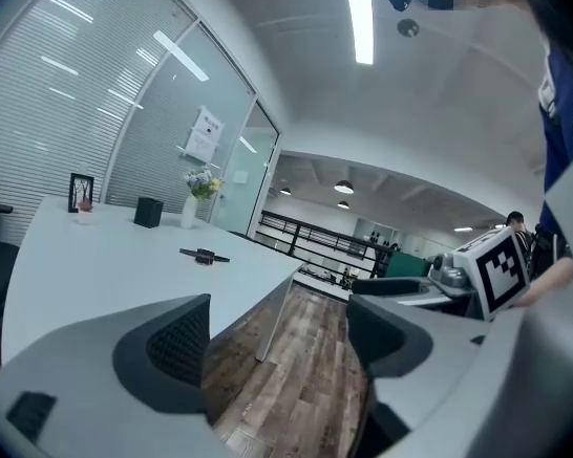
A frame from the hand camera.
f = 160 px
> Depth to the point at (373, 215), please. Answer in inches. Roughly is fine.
about 171 inches
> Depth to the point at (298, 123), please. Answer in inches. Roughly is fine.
about 98 inches
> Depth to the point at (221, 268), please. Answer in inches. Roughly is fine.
about 18 inches
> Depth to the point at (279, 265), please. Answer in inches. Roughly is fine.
about 27 inches
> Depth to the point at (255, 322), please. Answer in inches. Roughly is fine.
about 50 inches
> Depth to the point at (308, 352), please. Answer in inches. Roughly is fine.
about 42 inches
